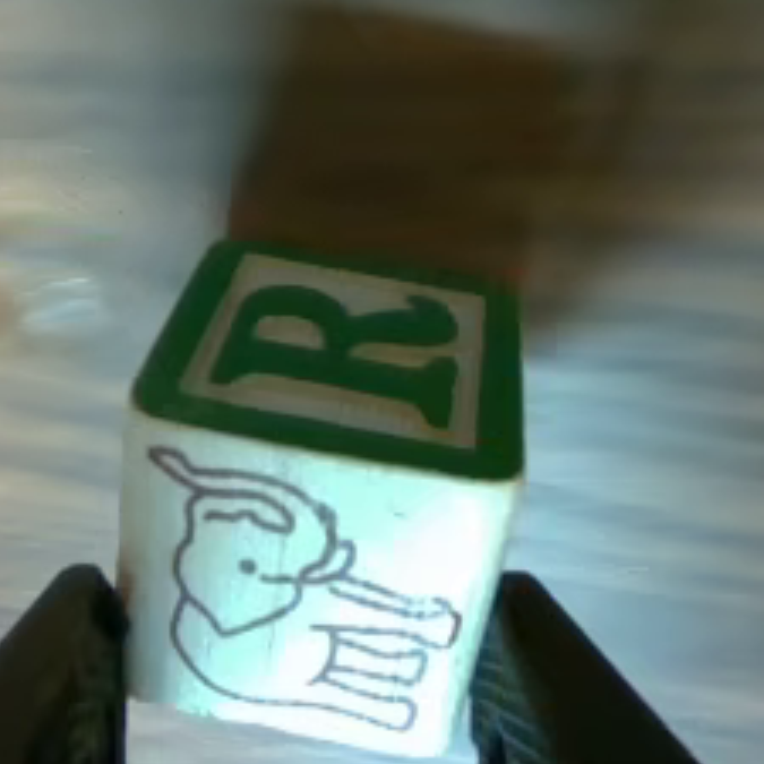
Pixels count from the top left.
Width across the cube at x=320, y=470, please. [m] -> About 0.028 meters.
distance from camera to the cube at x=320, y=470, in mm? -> About 80 millimeters.
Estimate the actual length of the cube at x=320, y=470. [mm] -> About 40 millimeters.
